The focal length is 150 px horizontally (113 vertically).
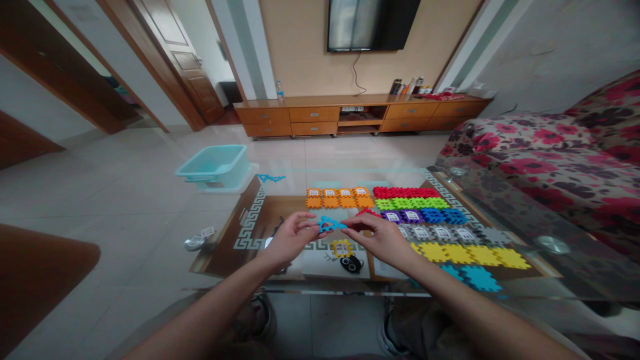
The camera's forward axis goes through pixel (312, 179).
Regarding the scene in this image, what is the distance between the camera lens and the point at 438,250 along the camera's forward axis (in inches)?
14.86

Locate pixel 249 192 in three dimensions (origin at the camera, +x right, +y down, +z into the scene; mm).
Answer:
(-292, 82, 723)

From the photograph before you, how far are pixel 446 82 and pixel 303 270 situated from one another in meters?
2.516

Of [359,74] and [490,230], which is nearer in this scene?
[490,230]

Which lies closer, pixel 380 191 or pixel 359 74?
pixel 380 191

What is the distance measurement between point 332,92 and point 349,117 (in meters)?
0.388

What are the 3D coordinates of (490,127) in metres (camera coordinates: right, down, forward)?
(0.971, -0.368, 0.837)

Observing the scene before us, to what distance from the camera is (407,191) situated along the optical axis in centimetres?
54.1

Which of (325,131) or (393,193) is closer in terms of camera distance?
(393,193)

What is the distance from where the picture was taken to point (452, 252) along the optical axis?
1.222 feet

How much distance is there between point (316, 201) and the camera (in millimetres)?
522

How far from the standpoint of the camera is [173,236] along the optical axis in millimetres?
963

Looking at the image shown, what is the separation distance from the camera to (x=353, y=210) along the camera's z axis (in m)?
0.497

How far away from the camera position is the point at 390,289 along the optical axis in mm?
606

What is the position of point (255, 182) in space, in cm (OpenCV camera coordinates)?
(-27.1, 1.8, 75.1)

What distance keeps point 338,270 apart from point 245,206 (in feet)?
1.586

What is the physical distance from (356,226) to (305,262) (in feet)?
1.298

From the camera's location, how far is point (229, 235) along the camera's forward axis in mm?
585

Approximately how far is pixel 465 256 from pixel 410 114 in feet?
5.802

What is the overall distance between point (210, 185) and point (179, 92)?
2.137 meters

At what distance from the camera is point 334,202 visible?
1.696 feet
